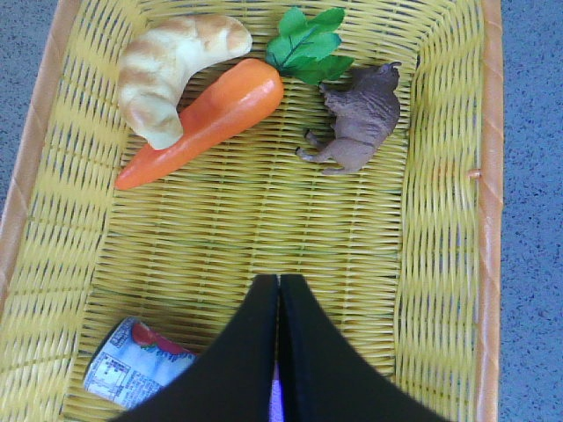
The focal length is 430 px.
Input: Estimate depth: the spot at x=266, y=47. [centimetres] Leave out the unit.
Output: 32.2
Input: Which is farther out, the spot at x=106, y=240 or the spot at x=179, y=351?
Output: spot at x=106, y=240
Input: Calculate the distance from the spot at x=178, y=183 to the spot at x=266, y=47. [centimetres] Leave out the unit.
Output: 12.1
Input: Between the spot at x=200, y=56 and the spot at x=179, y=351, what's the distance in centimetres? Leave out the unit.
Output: 20.0
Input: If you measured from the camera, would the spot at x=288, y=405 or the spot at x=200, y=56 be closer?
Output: spot at x=288, y=405
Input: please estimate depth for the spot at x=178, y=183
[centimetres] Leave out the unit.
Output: 32.6
